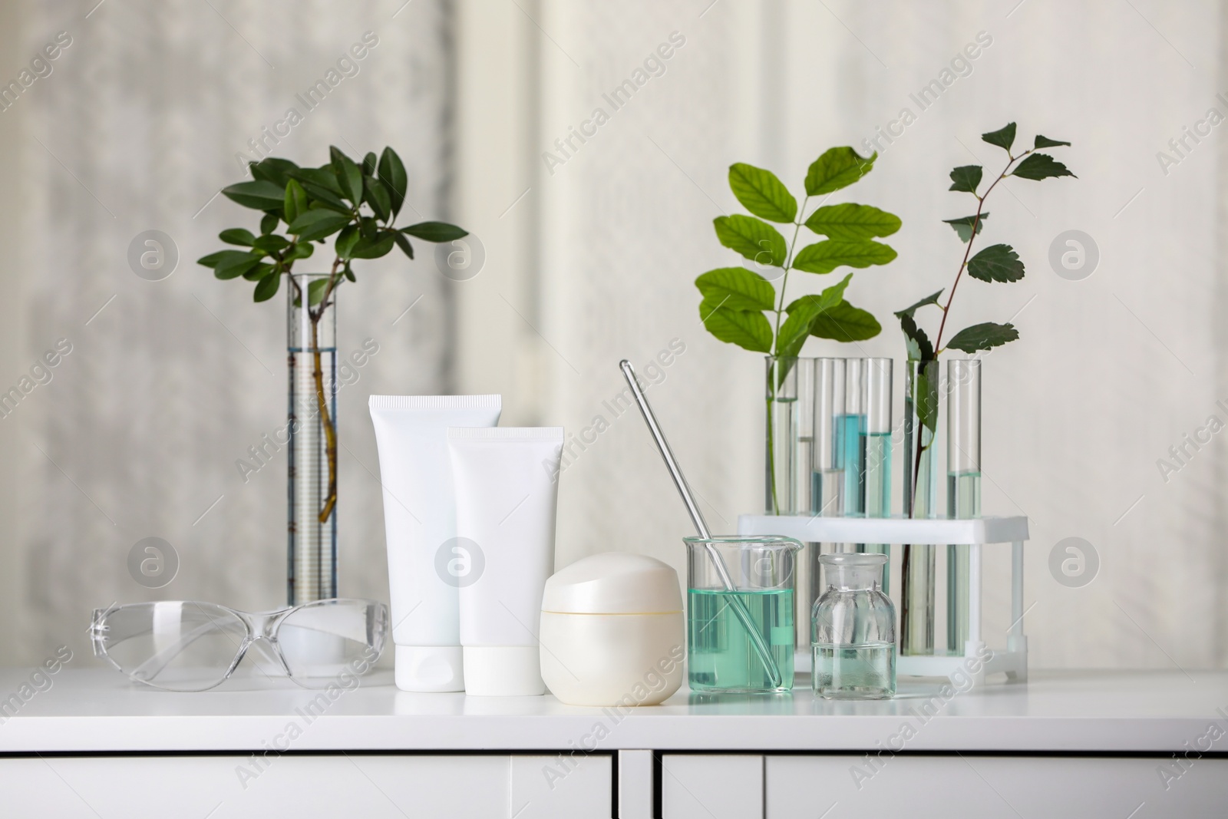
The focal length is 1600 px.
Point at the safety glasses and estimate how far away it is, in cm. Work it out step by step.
Location: (230, 638)
Edge pixels: (92, 642), (387, 632)
Size in the image = sqrt((387 - 92)^2 + (642 - 632)^2) = 295 px
Real size ≈ 15.5 cm
Depth = focal length * real size / size in the image = 1600 * 15.5 / 295 = 84.1 cm
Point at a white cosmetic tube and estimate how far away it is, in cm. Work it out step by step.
Location: (425, 530)
Edge pixels: (423, 395), (425, 690)
Size in the image = sqrt((425 - 423)^2 + (690 - 395)^2) = 295 px
Real size ≈ 15.4 cm
Depth = focal length * real size / size in the image = 1600 * 15.4 / 295 = 83.5 cm
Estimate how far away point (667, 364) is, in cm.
100.6
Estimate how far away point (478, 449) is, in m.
0.813
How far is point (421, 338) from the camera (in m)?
1.003
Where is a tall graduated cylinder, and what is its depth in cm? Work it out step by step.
Location: (311, 438)
Edge pixels: (311, 274), (311, 598)
Size in the image = 598 - 274 = 324 px
Real size ≈ 18.2 cm
Depth = focal length * real size / size in the image = 1600 * 18.2 / 324 = 89.9 cm
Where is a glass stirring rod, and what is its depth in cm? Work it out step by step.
Location: (701, 526)
Edge pixels: (620, 361), (777, 685)
Size in the image = sqrt((777 - 620)^2 + (685 - 361)^2) = 360 px
Real size ≈ 18.3 cm
Depth = focal length * real size / size in the image = 1600 * 18.3 / 360 = 81.3 cm
